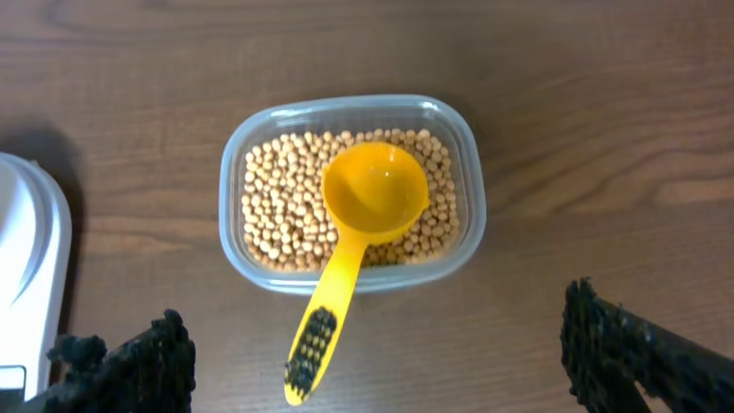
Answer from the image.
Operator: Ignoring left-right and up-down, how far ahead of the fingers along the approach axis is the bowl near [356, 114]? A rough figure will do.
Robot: Around 17 centimetres.
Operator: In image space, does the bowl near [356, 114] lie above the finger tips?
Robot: Yep.
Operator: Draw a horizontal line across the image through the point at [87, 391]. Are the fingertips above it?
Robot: Yep.
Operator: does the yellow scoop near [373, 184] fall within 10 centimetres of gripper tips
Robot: Nope.
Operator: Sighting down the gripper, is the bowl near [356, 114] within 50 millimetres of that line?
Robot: Yep.
